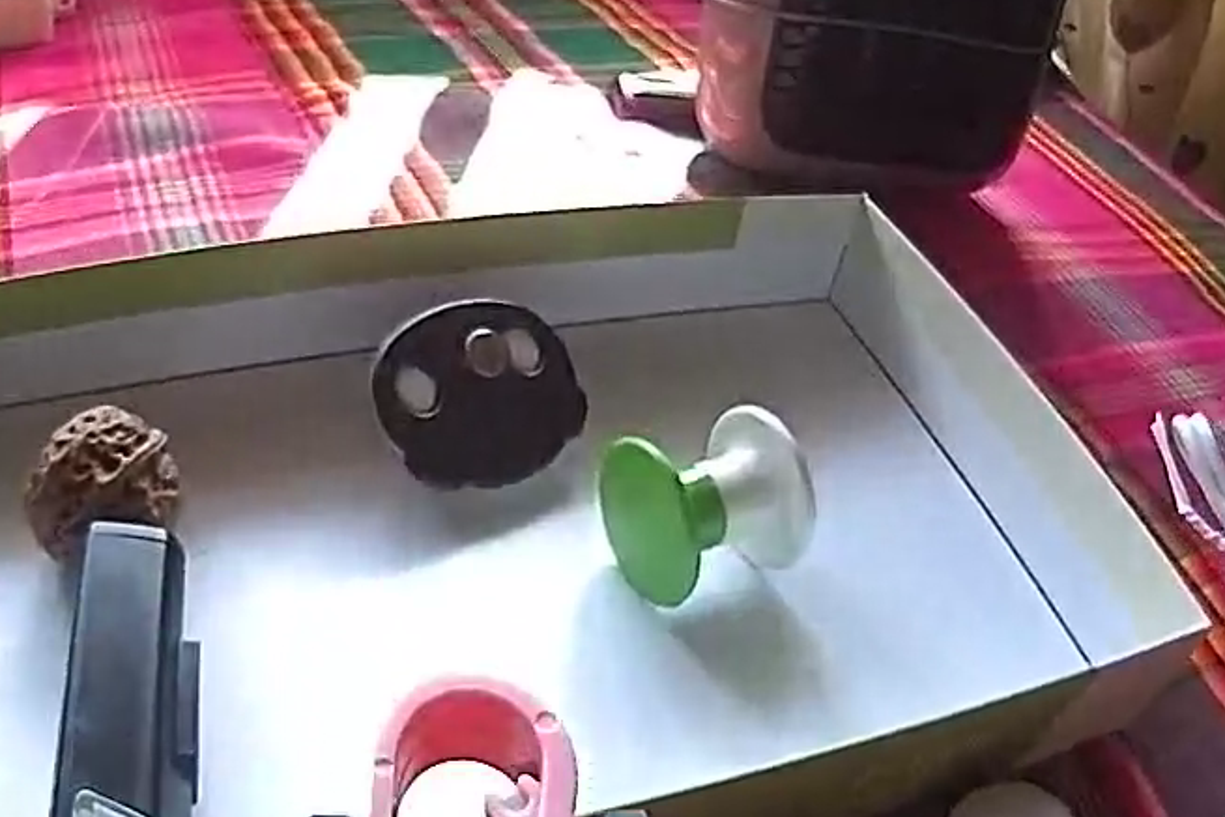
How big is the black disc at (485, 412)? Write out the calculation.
Actual size ≈ 4.1 cm
Opposite edges: (434, 309), (520, 481)
Size in pixels = √((520 − 434)² + (481 − 309)²) = 192 px
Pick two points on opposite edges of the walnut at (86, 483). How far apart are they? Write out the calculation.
Actual size ≈ 3.0 cm
Opposite edges: (22, 506), (170, 453)
Size in pixels = √((170 − 22)² + (506 − 453)²) = 157 px
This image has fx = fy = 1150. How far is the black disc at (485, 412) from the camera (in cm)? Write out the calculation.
Distance = focal length × actual size ÷ size in pixels = 1150 × 4.1 ÷ 192 = 24.6 cm
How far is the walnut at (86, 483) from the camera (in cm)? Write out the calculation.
Distance = focal length × actual size ÷ size in pixels = 1150 × 3.0 ÷ 157 = 22.0 cm
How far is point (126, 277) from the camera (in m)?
0.234
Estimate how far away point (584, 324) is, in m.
0.283
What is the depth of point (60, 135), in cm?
33.1
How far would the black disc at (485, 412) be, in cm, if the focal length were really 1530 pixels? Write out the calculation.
Distance = focal length × actual size ÷ size in pixels = 1530 × 4.1 ÷ 192 = 32.7 cm
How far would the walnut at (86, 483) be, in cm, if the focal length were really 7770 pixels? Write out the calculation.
Distance = focal length × actual size ÷ size in pixels = 7770 × 3.0 ÷ 157 = 148.5 cm
